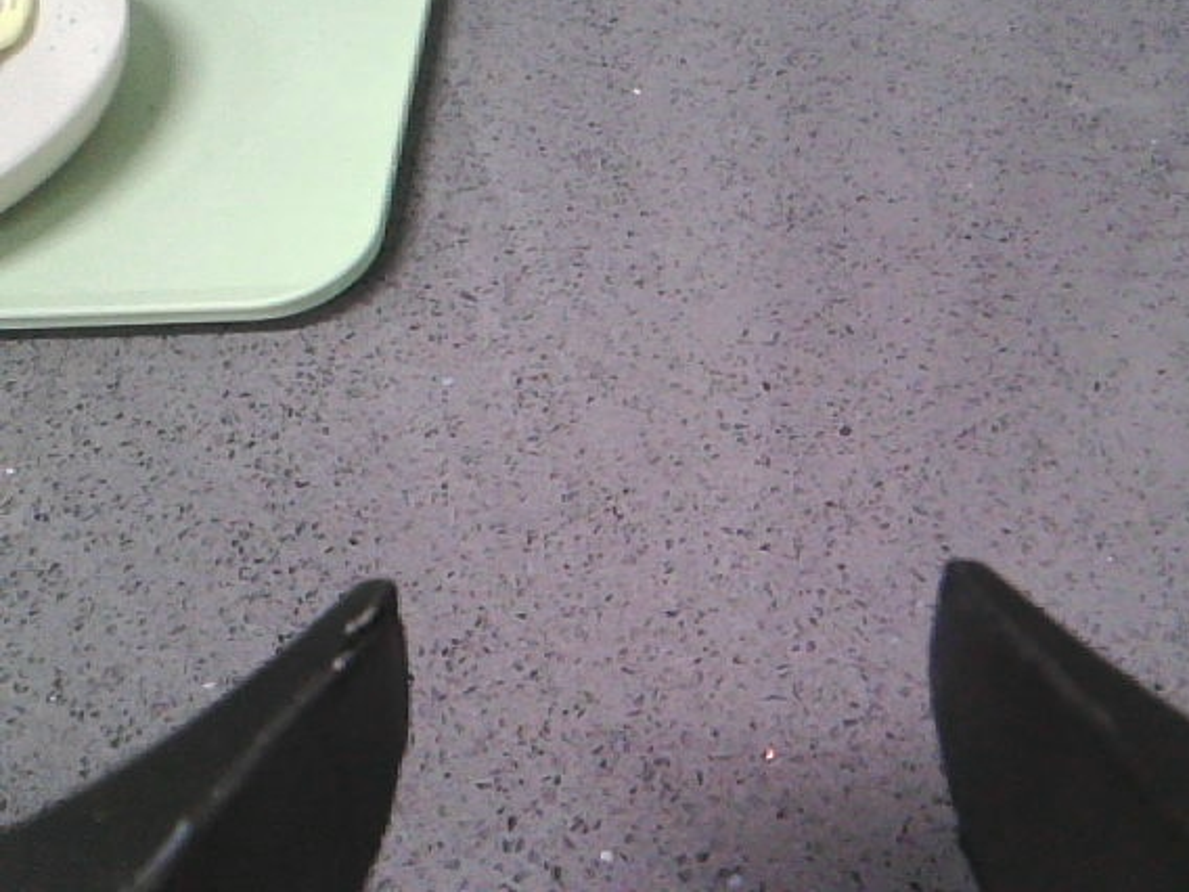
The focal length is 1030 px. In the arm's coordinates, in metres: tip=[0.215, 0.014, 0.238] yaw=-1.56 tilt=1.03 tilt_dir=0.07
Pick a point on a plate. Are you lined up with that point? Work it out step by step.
Plate: at (57, 80)
Where the gripper would land, going straight down: below the image
Error right in the image: about -0.241 m
Error up in the image: about 0.280 m
Image right, in the arm's axes = (cos(yaw), sin(yaw)) = (cos(-1.56), sin(-1.56)) = (0.011, -1.000)
Image up, in the arm's axes = (-sin(yaw), cos(yaw)) = (1.000, 0.011)
Move = error right * image right + error up * image up = -0.241 * (0.011, -1.000) + 0.280 * (1.000, 0.011) = (0.277, 0.244) m
New position = tip + move = (0.215, 0.014) + (0.277, 0.244) = (0.492, 0.258) m
Distance to move = sqrt(0.277^2 + 0.244^2) = 0.369 m
Lined up (within 0.02 m)? 0.369 >= 0.02, so no
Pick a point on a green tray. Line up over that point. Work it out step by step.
Green tray: at (225, 191)
Where the gripper would land, going straight down: below the image
Error right in the image: about -0.167 m
Error up in the image: about 0.222 m
Image right, in the arm's axes = (cos(yaw), sin(yaw)) = (cos(-1.56), sin(-1.56)) = (0.011, -1.000)
Image up, in the arm's axes = (-sin(yaw), cos(yaw)) = (1.000, 0.011)
Move = error right * image right + error up * image up = -0.167 * (0.011, -1.000) + 0.222 * (1.000, 0.011) = (0.220, 0.169) m
New position = tip + move = (0.215, 0.014) + (0.220, 0.169) = (0.435, 0.183) m
Distance to move = sqrt(0.220^2 + 0.169^2) = 0.277 m
Lined up already (within 0.02 m)? 0.277 >= 0.02, so no
